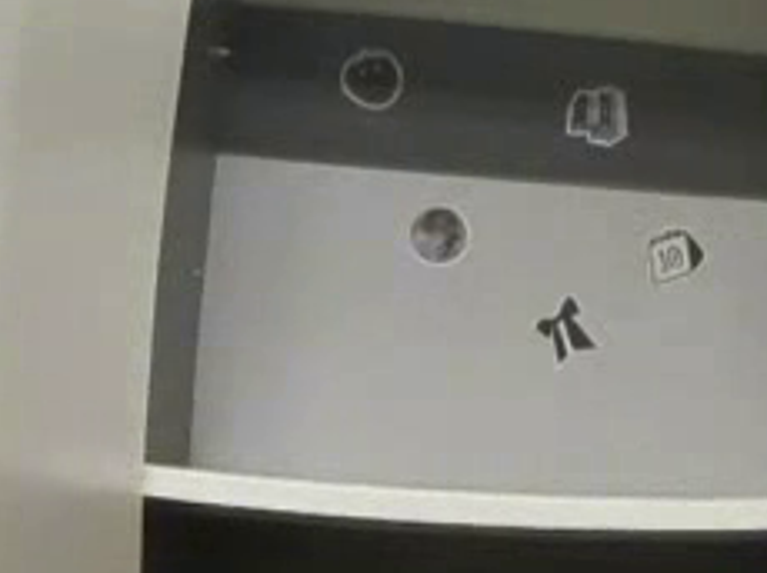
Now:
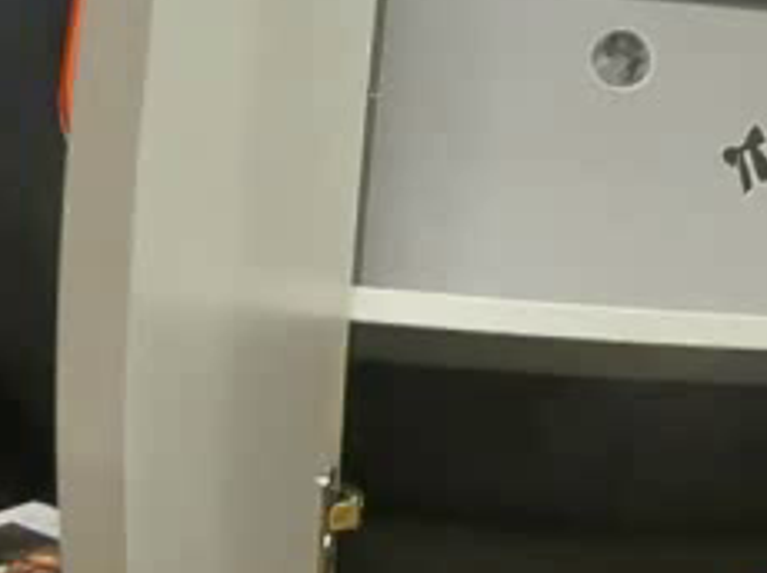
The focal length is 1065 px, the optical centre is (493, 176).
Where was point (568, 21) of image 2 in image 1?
[388, 199]
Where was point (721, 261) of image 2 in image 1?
[532, 434]
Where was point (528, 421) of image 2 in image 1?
out of view
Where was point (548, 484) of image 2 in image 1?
out of view
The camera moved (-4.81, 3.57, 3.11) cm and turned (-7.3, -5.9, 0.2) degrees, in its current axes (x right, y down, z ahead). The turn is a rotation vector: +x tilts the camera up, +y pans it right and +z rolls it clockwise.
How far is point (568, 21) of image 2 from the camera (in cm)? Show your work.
Match in image 1: (388, 199)
Lens distortion: too large to triangulate
Depth by eye ≈ 65.2 cm
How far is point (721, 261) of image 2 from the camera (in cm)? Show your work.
Match in image 1: (532, 434)
Lens distortion: too large to triangulate
Depth by eye ≈ 66.8 cm
